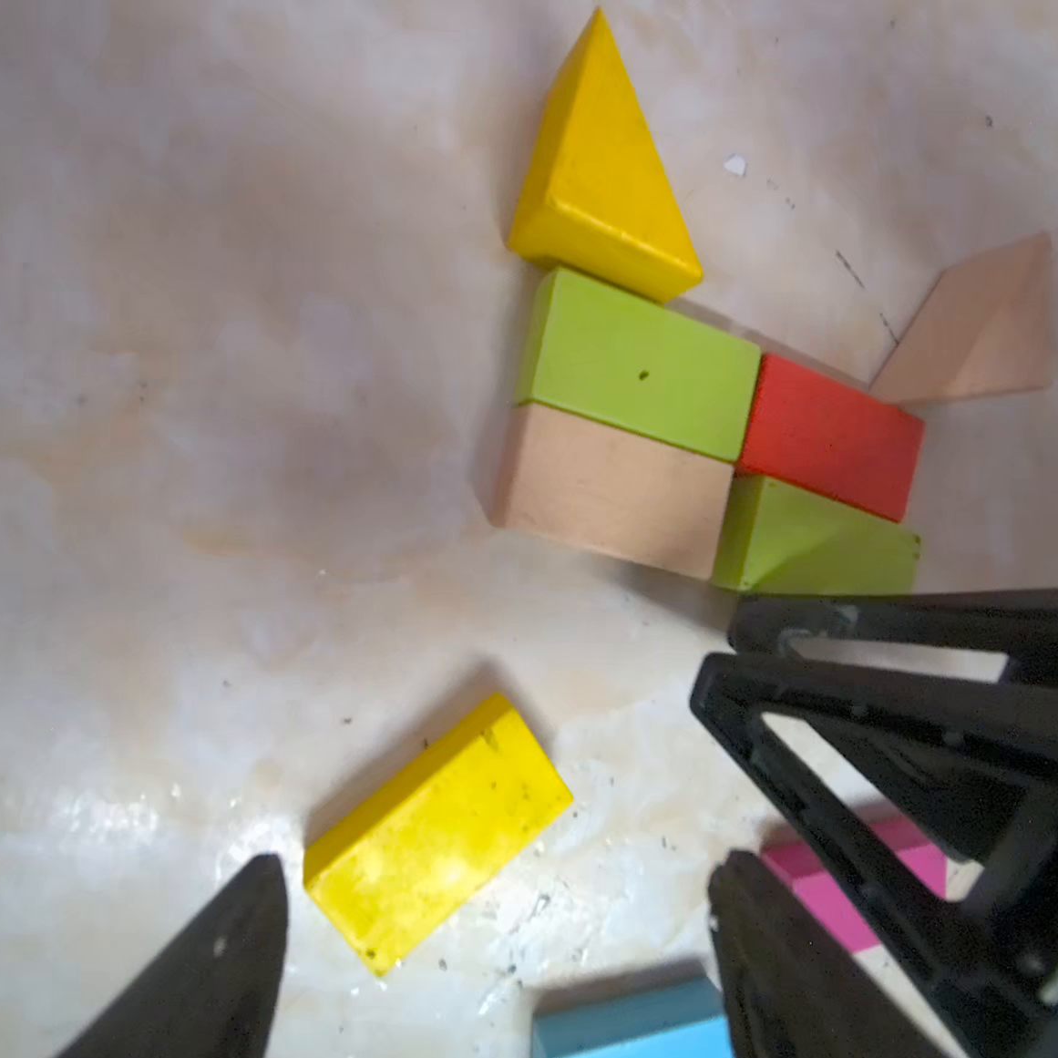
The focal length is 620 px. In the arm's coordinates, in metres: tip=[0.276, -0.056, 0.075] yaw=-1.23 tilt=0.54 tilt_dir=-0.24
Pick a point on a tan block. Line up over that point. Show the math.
Tan block: at (610, 498)
Spot straight below the gripper: (429, 759)
Offset right in the image: about 0.045 m
Offset up in the image: about 0.058 m
Image right, in the arm's axes = (cos(yaw), sin(yaw)) = (cos(-1.23), sin(-1.23)) = (0.334, -0.942)
Image up, in the arm's axes = (-sin(yaw), cos(yaw)) = (0.942, 0.334)
Move = offset right * image right + offset up * image up = 0.045 * (0.334, -0.942) + 0.058 * (0.942, 0.334) = (0.070, -0.023) m
Goal = tip + move = (0.276, -0.056) + (0.070, -0.023) = (0.346, -0.079) m
Distance to move = sqrt(0.070^2 + (-0.023)^2) = 0.074 m
Already lined up (within 0.02 m)? 0.074 >= 0.02, so no
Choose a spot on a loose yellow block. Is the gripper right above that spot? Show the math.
Loose yellow block: at (439, 833)
Spot straight below the gripper: (429, 759)
Offset right in the image: about 0.002 m
Offset up in the image: about -0.016 m
Image right, in the arm's axes = (cos(yaw), sin(yaw)) = (cos(-1.23), sin(-1.23)) = (0.334, -0.942)
Image up, in the arm's axes = (-sin(yaw), cos(yaw)) = (0.942, 0.334)
Move = offset right * image right + offset up * image up = 0.002 * (0.334, -0.942) + (-0.016) * (0.942, 0.334) = (-0.014, -0.007) m
Goal = tip + move = (0.276, -0.056) + (-0.014, -0.007) = (0.262, -0.063) m
Distance to move = sqrt((-0.014)^2 + (-0.007)^2) = 0.016 m
Lined up (within 0.02 m)? 0.016 < 0.02, so yes
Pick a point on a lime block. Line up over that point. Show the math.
Lime block: at (642, 378)
Spot straight below the gripper: (429, 759)
Offset right in the image: about 0.053 m
Offset up in the image: about 0.086 m
Image right, in the arm's axes = (cos(yaw), sin(yaw)) = (cos(-1.23), sin(-1.23)) = (0.334, -0.942)
Image up, in the arm's axes = (-sin(yaw), cos(yaw)) = (0.942, 0.334)
Move = offset right * image right + offset up * image up = 0.053 * (0.334, -0.942) + 0.086 * (0.942, 0.334) = (0.099, -0.021) m
Goal = tip + move = (0.276, -0.056) + (0.099, -0.021) = (0.375, -0.077) m
Distance to move = sqrt(0.099^2 + (-0.021)^2) = 0.101 m
Already lined up (within 0.02 m)? 0.101 >= 0.02, so no
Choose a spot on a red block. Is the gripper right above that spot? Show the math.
Red block: at (833, 439)
Spot straight below the gripper: (429, 759)
Offset right in the image: about 0.112 m
Offset up in the image: about 0.075 m
Image right, in the arm's axes = (cos(yaw), sin(yaw)) = (cos(-1.23), sin(-1.23)) = (0.334, -0.942)
Image up, in the arm's axes = (-sin(yaw), cos(yaw)) = (0.942, 0.334)
Move = offset right * image right + offset up * image up = 0.112 * (0.334, -0.942) + 0.075 * (0.942, 0.334) = (0.108, -0.080) m
Goal = tip + move = (0.276, -0.056) + (0.108, -0.080) = (0.384, -0.136) m
Distance to move = sqrt(0.108^2 + (-0.080)^2) = 0.134 m
Lined up (within 0.02 m)? 0.134 >= 0.02, so no
